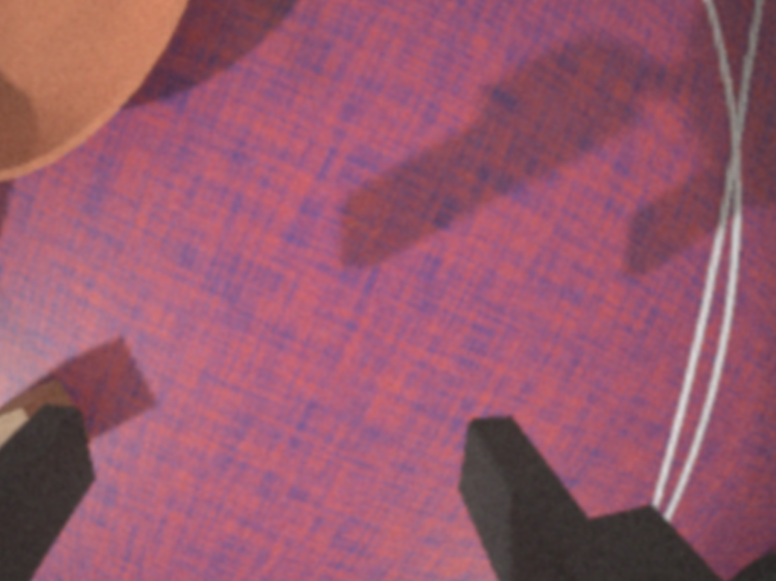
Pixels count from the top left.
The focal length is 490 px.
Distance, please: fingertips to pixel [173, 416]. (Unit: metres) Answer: 0.078 m in a straight line.
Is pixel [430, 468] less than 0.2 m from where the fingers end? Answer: Yes.
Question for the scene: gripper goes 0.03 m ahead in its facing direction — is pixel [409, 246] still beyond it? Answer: Yes.
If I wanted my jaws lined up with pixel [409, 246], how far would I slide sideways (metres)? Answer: For pixel [409, 246]: 0.042 m to the right.
